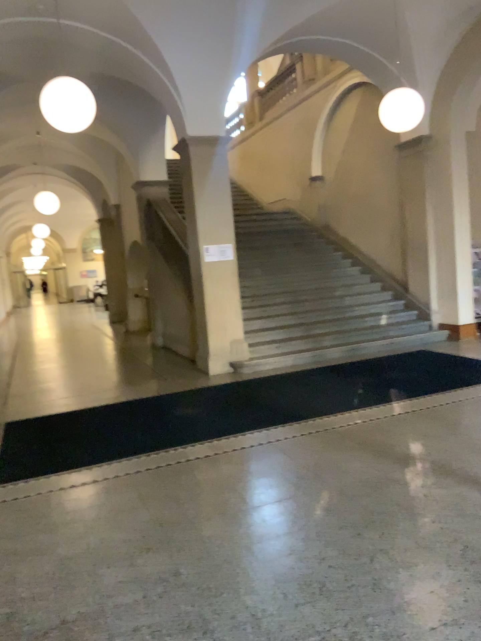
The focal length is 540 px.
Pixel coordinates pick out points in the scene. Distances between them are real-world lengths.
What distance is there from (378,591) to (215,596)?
0.76m

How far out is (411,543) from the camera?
111 inches

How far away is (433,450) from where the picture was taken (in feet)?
13.3

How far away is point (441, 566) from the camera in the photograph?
2.61 m

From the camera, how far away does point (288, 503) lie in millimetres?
3398

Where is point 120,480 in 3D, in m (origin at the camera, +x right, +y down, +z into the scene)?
(-0.89, 1.25, 3.99)

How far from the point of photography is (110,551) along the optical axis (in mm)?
3002

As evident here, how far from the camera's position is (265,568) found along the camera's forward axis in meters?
2.71

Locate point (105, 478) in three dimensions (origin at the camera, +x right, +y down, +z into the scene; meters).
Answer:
(-1.02, 1.25, 4.06)

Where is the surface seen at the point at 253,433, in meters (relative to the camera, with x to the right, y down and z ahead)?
(0.12, 1.08, 4.84)

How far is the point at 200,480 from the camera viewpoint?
3.87 metres

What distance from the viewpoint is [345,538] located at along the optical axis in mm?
2918

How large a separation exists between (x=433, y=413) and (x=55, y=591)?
3.52m

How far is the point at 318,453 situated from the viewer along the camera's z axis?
423 cm
